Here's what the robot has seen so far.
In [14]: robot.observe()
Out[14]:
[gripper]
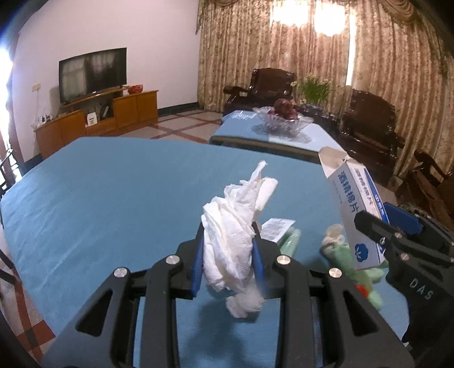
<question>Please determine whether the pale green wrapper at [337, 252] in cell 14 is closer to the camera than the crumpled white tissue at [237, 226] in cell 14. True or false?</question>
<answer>false</answer>
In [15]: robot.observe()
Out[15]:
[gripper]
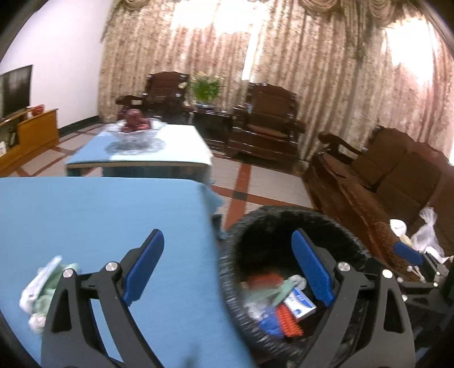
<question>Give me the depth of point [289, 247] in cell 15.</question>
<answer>403 mm</answer>
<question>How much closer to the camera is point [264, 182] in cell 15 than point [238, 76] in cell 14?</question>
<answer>1196 mm</answer>
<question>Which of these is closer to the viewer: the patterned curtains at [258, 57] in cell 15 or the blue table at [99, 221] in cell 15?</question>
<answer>the blue table</answer>
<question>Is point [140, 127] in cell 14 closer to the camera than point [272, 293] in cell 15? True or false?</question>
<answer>false</answer>
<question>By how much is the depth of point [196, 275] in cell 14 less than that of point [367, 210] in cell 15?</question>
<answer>703 mm</answer>
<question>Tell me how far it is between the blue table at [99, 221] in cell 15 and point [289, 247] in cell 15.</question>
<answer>443 mm</answer>
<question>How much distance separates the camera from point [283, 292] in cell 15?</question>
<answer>362 mm</answer>
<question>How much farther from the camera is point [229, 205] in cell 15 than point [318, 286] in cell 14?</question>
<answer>1192 mm</answer>
